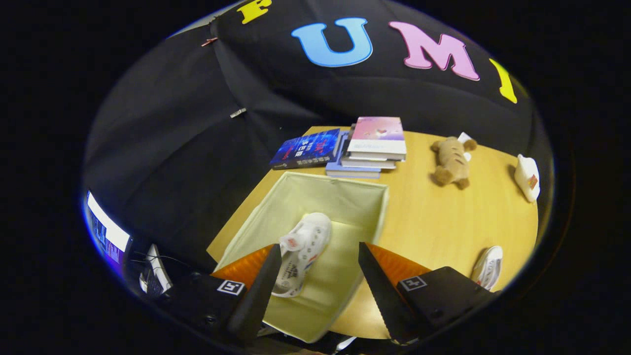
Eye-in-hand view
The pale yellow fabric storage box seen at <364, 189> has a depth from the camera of 9.3 inches.
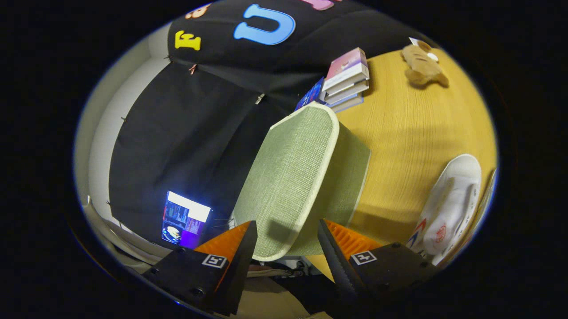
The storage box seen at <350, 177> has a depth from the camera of 8.9 inches.
